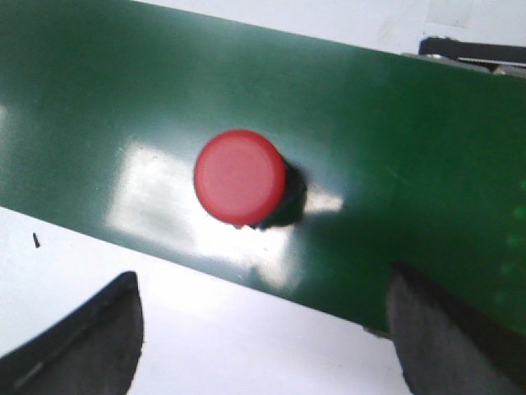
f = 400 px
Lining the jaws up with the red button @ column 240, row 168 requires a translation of 1 centimetre to the left and 3 centimetres up.
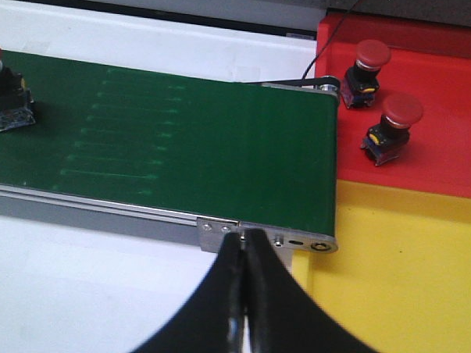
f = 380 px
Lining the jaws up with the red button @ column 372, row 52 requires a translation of 13 centimetres to the right and 3 centimetres up.
